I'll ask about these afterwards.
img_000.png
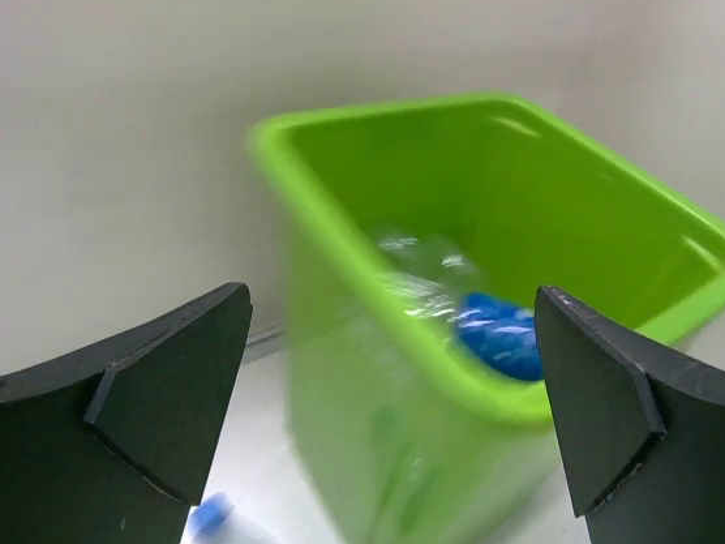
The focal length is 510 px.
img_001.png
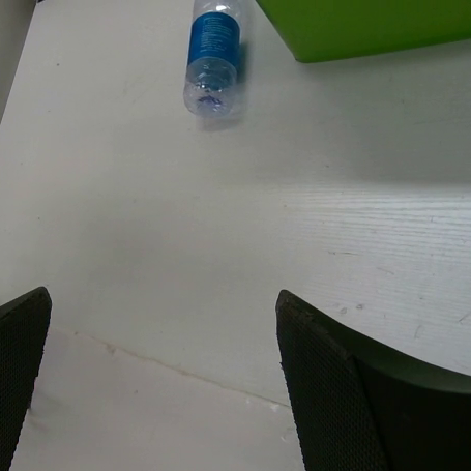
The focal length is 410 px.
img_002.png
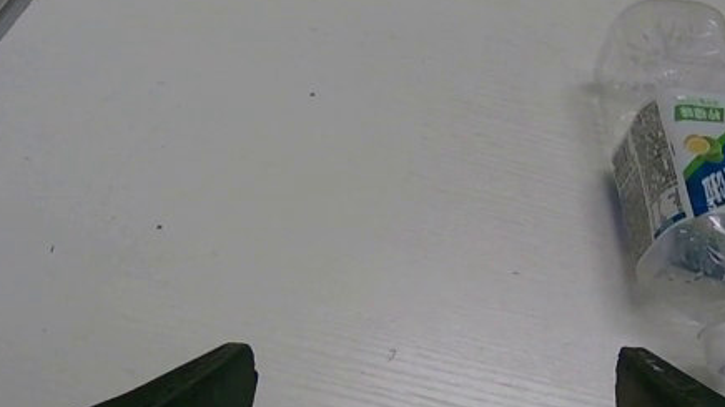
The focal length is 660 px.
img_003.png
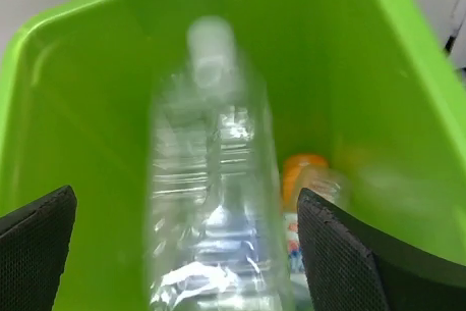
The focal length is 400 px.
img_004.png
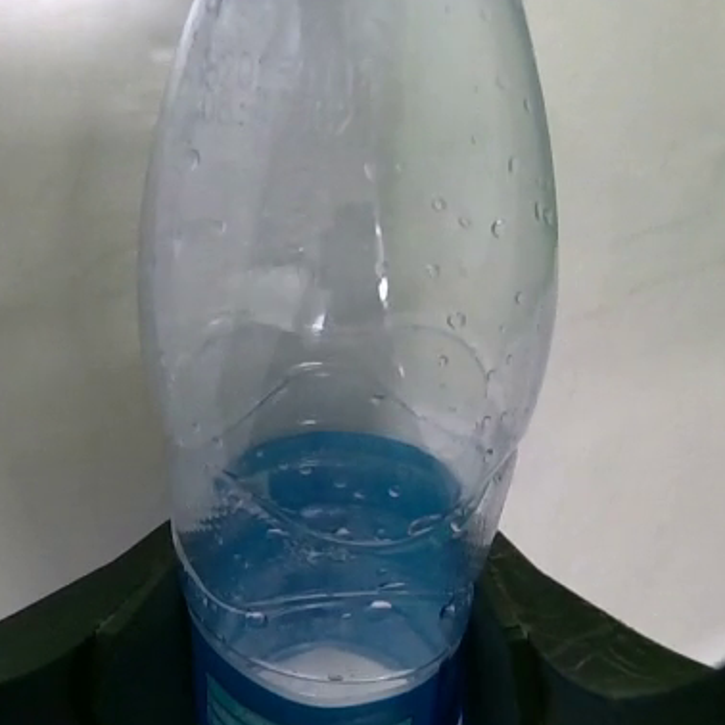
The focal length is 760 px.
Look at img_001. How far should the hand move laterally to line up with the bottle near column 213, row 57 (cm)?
right: 4.4 cm
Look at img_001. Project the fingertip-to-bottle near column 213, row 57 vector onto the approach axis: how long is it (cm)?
around 40.4 cm
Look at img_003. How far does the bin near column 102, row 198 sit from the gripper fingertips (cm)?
around 24.4 cm
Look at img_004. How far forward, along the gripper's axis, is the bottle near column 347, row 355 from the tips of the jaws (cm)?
around 3.5 cm
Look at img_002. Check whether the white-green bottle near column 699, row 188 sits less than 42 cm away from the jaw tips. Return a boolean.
true
